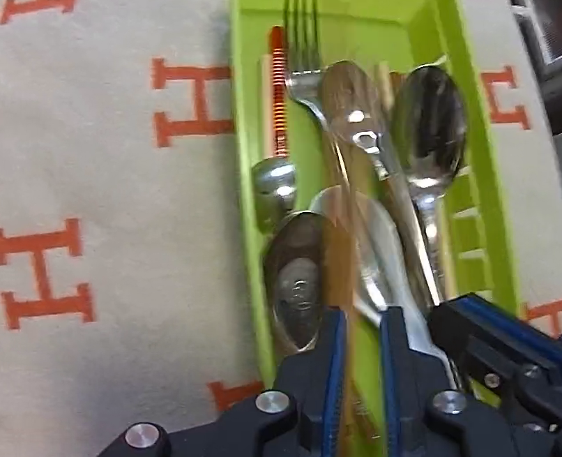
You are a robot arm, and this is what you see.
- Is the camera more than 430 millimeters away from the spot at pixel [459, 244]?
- No
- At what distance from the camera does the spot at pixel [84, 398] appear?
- 165 millimeters
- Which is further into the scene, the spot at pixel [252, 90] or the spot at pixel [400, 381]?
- The spot at pixel [252, 90]
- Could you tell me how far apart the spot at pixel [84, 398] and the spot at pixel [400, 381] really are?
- 145 millimeters
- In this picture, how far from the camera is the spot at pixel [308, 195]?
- 198 millimeters
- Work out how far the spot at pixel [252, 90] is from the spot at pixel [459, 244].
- 126 millimeters
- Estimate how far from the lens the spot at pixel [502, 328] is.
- 122 millimeters
